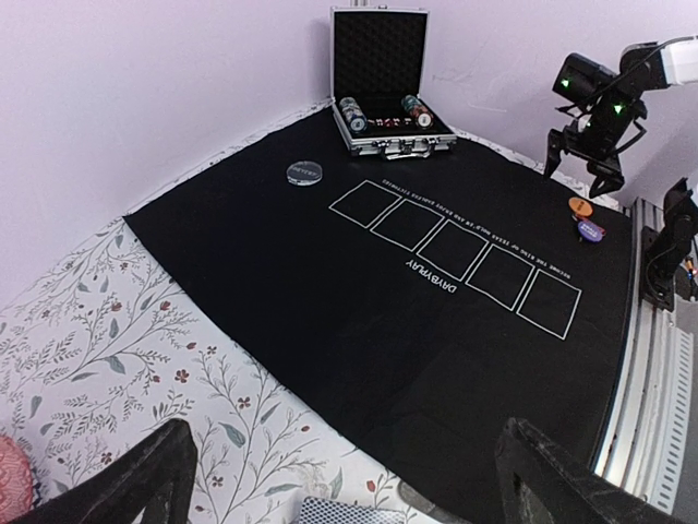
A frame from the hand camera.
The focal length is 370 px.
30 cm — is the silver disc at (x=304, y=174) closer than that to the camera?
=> No
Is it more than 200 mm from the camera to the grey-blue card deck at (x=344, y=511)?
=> Yes
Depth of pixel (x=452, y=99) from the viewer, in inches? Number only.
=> 31.0
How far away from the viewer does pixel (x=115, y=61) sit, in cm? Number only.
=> 41.4
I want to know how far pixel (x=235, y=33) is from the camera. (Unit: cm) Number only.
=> 55.6
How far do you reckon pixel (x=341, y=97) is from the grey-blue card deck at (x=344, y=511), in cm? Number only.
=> 75.9
